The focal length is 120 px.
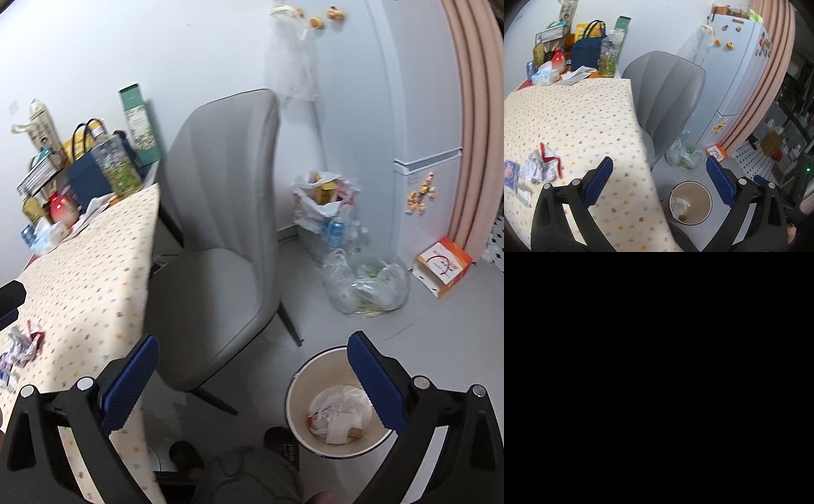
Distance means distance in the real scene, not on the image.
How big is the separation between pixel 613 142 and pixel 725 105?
2.866 feet

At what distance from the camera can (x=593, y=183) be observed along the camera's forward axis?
68 millimetres

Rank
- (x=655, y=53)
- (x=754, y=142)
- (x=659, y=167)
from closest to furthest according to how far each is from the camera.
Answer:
(x=655, y=53)
(x=659, y=167)
(x=754, y=142)

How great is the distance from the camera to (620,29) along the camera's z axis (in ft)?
1.980

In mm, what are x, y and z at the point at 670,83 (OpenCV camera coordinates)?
(59, -209, 586)

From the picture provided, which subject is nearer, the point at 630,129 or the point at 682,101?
the point at 630,129

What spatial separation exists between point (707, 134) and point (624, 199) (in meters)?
1.001

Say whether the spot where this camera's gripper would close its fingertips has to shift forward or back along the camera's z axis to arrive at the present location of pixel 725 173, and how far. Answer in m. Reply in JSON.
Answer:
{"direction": "back", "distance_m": 0.055}

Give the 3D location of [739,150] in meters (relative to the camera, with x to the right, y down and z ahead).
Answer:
(1.283, 0.416, 1.544)

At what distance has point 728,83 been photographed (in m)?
0.765

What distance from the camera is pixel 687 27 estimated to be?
0.784 meters

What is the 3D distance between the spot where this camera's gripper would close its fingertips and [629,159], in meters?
0.122

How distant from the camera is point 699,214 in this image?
1.622 ft

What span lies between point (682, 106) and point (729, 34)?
79.4cm

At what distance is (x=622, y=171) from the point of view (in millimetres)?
206

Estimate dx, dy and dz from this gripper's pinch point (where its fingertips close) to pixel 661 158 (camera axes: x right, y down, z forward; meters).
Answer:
(0.029, 0.305, 0.999)

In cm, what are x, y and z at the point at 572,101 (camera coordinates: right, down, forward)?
(-28.3, -7.6, 30.8)

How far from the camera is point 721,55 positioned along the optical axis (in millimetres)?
756

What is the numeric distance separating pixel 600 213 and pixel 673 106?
1.660 feet

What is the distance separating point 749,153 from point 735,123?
0.949 meters

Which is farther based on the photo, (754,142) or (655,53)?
(754,142)

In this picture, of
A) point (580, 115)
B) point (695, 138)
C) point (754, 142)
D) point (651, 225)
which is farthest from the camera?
point (754, 142)

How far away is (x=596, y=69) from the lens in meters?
0.516

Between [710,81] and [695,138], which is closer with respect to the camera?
[710,81]

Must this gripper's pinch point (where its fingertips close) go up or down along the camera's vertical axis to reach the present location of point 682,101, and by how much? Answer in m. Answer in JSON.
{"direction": "up", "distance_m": 0.134}

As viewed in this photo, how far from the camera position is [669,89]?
587mm

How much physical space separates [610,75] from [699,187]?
74.3 centimetres
